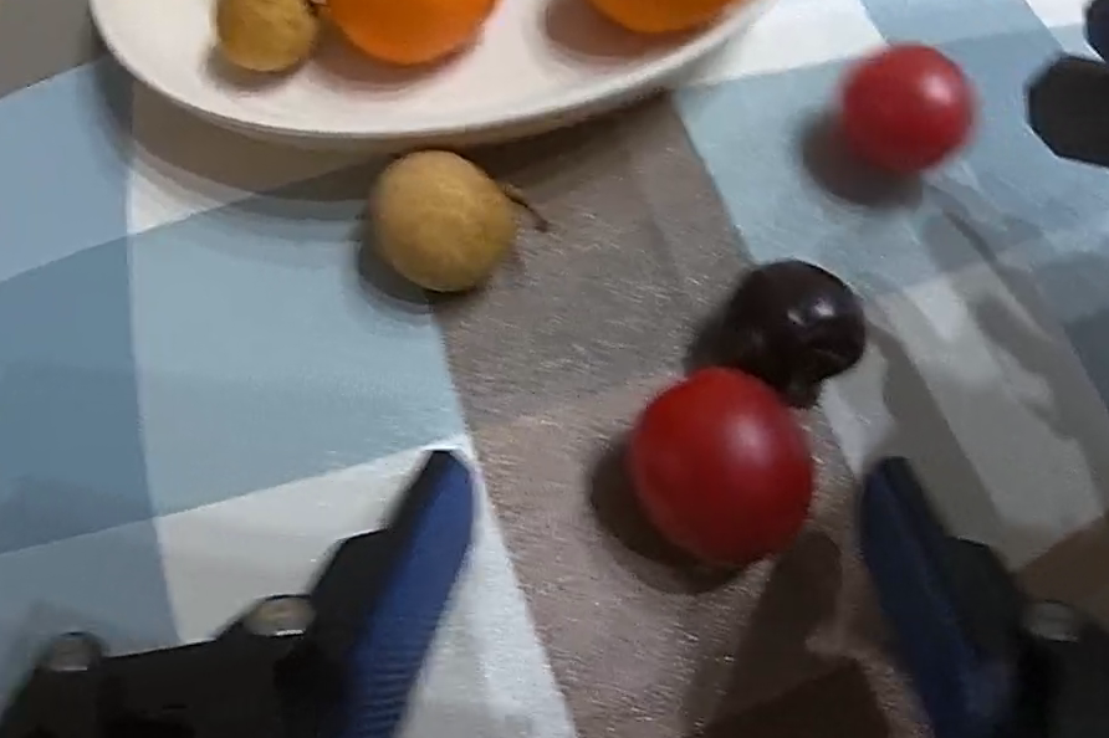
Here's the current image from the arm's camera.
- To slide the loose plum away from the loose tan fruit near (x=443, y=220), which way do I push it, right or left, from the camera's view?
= right
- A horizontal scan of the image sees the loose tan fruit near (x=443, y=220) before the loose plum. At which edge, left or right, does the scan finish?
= right
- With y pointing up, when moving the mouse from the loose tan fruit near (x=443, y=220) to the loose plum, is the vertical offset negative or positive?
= negative
